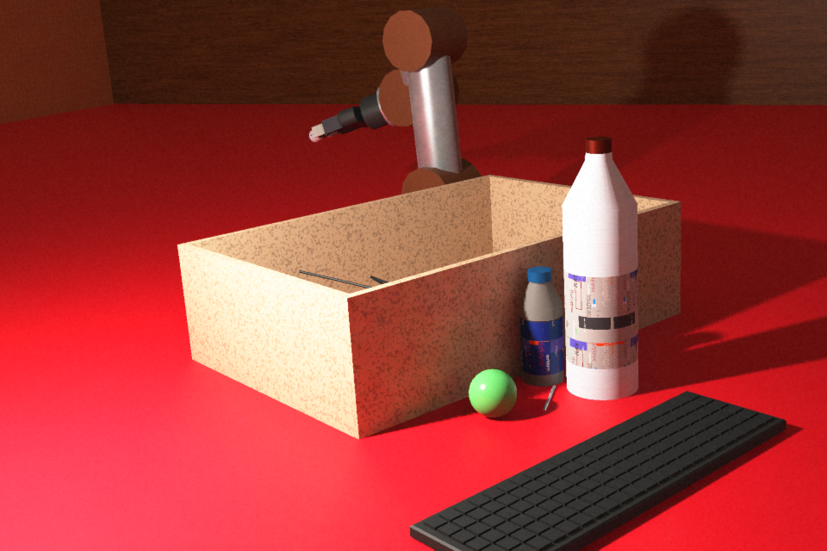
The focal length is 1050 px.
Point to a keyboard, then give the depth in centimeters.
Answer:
[601, 479], 103.2 centimeters

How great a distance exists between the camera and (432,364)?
1.253 meters

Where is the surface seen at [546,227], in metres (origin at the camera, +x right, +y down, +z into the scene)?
(0.219, -0.079, 1.721)

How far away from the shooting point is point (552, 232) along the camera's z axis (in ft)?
5.621

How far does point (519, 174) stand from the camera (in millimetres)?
2725

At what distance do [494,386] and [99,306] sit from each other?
2.822 ft

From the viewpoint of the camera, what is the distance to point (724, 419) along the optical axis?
115.5 cm

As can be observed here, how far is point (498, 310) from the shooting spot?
131.0 centimetres

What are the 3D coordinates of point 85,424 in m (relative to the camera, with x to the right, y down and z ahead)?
(-0.405, 0.185, 1.293)

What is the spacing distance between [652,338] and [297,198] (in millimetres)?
1328

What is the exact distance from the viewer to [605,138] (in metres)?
1.222

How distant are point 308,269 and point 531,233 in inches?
15.61

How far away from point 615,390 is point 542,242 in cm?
21.3

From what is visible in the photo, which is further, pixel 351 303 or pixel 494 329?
pixel 494 329

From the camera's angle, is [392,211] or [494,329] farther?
[392,211]

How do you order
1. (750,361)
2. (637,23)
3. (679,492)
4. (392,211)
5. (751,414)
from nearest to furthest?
(679,492)
(751,414)
(750,361)
(392,211)
(637,23)

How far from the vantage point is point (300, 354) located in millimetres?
1260

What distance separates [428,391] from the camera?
4.125ft
